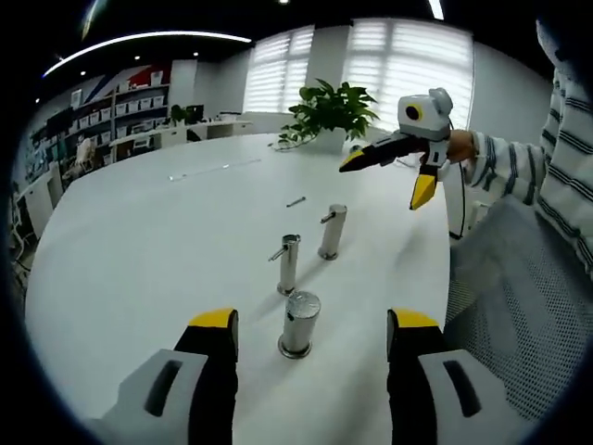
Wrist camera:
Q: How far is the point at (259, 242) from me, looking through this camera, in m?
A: 0.243m
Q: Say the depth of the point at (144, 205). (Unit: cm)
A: 27.5cm
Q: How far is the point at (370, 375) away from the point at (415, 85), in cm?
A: 263.5cm
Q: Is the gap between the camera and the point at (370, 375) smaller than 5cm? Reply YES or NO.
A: NO
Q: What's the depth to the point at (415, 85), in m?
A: 1.624m
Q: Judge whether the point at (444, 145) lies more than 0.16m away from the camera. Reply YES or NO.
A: YES
